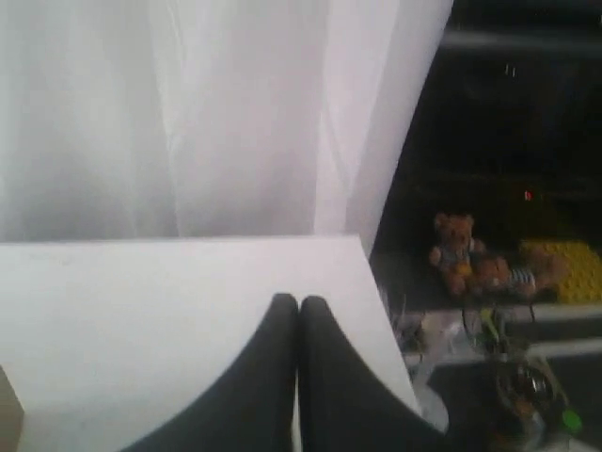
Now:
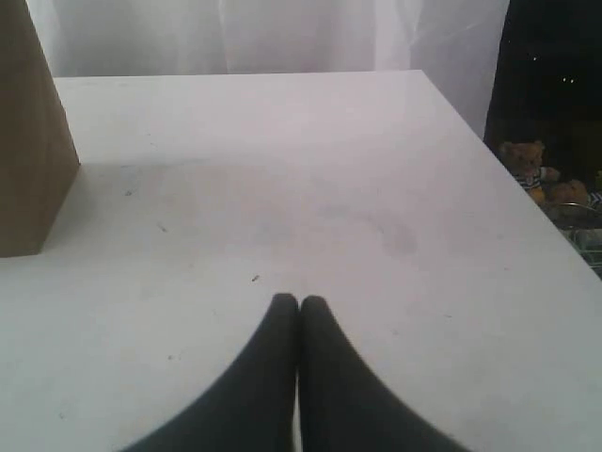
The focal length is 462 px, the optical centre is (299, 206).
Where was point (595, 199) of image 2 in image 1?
[516, 277]
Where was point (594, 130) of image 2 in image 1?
[520, 202]
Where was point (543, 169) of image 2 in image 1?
[471, 242]
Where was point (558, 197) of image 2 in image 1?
[483, 274]
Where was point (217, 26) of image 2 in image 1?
[165, 187]
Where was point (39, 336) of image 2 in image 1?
out of view
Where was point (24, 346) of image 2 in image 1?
out of view
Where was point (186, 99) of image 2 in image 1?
[129, 283]
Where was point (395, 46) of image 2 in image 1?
[334, 205]
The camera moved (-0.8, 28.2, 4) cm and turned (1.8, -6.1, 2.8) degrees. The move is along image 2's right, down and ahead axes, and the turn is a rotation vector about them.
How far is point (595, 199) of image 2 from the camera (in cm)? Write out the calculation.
In image 1: (516, 277)
Lens distortion: small
With the camera's turn undone = (516, 277) rotated by (-1.8, 6.1, -2.8) degrees = (585, 284)
Parallax in y = 284 - 199 = 85 px
Pixels from centre = 284 - 206 = 78 px
Depth = (focal length * move down - pixels from centre * move ahead) / parallax = (462 * 28.2 - 78 * 4) / 85 = (13028.4 - 312) / 85 = 12716.4 / 85 = 149.6 cm
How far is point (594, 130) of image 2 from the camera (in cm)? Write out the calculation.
In image 1: (520, 202)
Lens distortion: small
With the camera's turn undone = (520, 202) rotated by (-1.8, 6.1, -2.8) degrees = (584, 204)
Parallax in y = 204 - 130 = 74 px
Pixels from centre = 204 - 206 = -2 px
Depth = (focal length * move down - pixels from centre * move ahead) / parallax = (462 * 28.2 - (-2) * 4) / 74 = (13028.4 - (-8)) / 74 = 13036.4 / 74 = 176.2 cm
